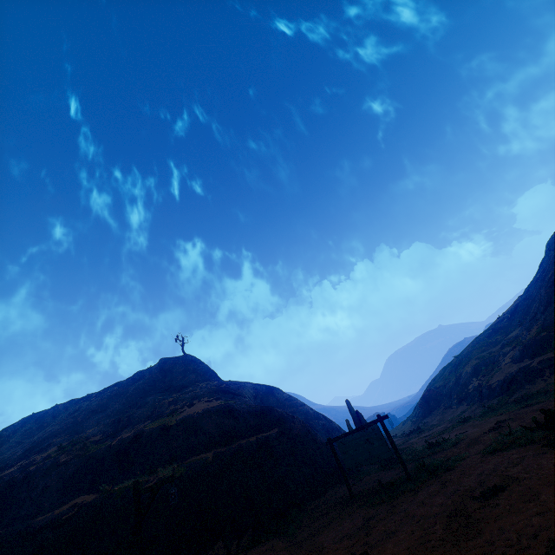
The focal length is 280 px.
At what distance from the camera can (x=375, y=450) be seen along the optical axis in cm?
1080

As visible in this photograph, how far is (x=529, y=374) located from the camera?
1950 centimetres

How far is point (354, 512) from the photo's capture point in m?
9.31

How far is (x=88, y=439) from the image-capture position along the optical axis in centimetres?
2411

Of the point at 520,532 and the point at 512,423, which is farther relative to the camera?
the point at 512,423

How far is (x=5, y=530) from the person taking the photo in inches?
474

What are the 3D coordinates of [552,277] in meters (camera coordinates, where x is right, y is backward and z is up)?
(24.76, -24.95, -0.04)

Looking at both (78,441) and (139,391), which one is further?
(139,391)

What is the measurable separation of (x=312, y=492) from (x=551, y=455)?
10.7 metres

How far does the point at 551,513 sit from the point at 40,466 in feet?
87.3

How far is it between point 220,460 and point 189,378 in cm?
2547

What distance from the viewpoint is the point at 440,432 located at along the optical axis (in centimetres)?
2030

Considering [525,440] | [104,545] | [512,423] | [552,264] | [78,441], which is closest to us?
[525,440]

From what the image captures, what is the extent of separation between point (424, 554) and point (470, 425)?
53.8 ft

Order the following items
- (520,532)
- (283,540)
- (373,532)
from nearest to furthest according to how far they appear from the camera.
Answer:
1. (520,532)
2. (373,532)
3. (283,540)

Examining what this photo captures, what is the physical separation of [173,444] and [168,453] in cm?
60

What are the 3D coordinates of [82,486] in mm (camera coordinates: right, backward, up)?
(-11143, -15883, -11987)

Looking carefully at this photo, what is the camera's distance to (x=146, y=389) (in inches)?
1436

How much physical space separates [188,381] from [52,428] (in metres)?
14.9

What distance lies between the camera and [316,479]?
14.8 m

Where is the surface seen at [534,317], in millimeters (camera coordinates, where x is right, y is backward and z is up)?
(24409, -26344, -3828)

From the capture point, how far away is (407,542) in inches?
216

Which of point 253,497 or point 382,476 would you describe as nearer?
point 253,497
